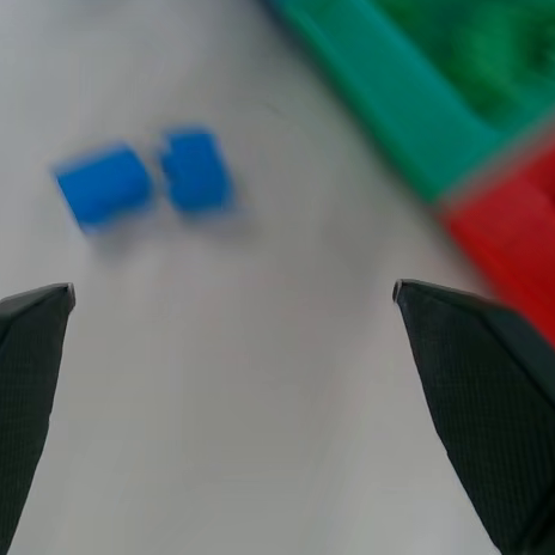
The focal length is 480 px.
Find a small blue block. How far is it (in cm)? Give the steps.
Position in the image: (105, 184)
Opposite edges: (67, 201), (145, 168)
Apparent span = sqrt((145 - 67)**2 + (201 - 168)**2) = 85 px
Real span ~ 3.4 cm
Distance = focal length * real span / apparent span = 480 * 3.4 / 85 = 19.2 cm
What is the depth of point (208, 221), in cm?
20.4
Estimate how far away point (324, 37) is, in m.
0.201
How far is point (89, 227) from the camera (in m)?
0.201
